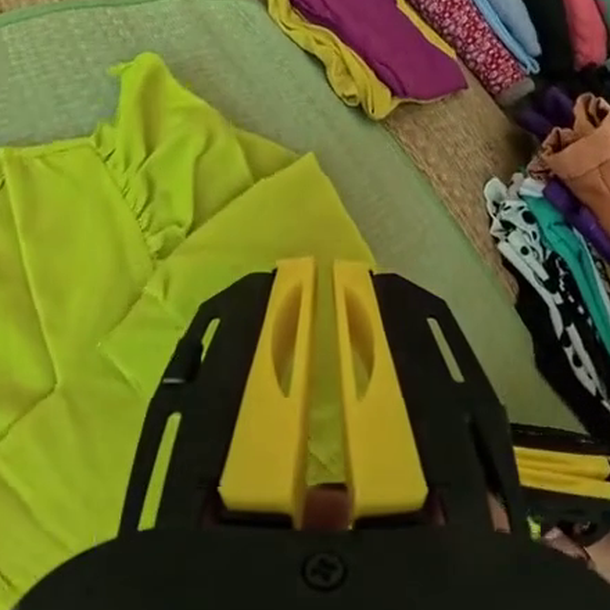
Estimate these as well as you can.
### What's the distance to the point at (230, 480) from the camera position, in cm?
6.8 cm

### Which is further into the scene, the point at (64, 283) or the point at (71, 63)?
The point at (71, 63)

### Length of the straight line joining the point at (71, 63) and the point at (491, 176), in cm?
56.5 cm

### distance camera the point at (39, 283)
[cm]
19.6 cm

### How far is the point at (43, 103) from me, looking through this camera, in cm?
22.7 cm

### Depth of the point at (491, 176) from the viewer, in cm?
54.3 cm

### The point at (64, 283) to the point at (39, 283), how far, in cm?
1.5 cm

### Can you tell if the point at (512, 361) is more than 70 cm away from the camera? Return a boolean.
False

